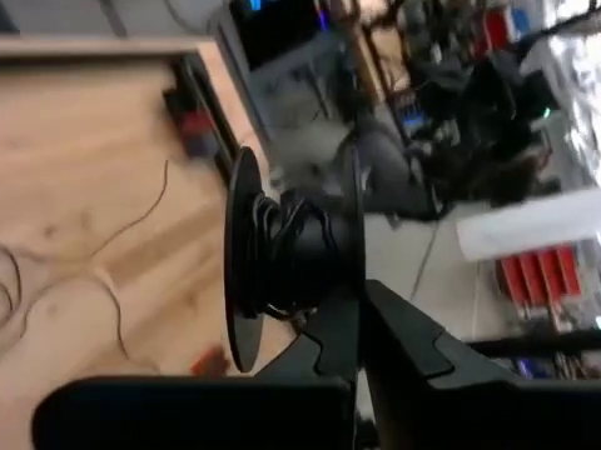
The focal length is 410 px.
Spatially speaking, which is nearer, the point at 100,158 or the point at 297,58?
the point at 100,158

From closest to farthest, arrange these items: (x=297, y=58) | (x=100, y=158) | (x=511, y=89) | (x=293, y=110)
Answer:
(x=511, y=89) < (x=100, y=158) < (x=297, y=58) < (x=293, y=110)

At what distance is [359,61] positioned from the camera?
6.511 ft

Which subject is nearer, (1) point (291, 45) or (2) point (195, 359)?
(2) point (195, 359)

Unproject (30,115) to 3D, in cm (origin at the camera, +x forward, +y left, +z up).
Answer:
(54.8, 35.3, 14.4)

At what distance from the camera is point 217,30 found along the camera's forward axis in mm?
2297

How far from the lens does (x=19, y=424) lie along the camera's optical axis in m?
0.455

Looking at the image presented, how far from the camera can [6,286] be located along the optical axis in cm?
47.7

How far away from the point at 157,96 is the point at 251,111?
166.1 centimetres

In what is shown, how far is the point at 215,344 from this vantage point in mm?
712

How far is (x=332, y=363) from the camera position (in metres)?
0.062

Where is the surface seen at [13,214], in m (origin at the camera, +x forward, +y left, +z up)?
(0.501, 0.343, 0.013)

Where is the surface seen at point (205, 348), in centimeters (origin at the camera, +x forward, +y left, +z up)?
(69.1, 15.9, -20.8)

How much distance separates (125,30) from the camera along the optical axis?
1.771m

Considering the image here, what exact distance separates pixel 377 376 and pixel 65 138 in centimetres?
61.8

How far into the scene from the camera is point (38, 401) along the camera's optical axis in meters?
0.474

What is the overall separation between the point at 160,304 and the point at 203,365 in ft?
0.422

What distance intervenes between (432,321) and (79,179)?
611 mm

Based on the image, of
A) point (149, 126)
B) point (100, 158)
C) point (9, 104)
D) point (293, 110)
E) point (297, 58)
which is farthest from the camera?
point (293, 110)

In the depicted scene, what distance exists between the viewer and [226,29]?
2.369m

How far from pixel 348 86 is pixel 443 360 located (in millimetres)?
3544

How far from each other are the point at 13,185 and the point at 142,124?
239mm

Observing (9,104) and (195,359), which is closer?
(9,104)
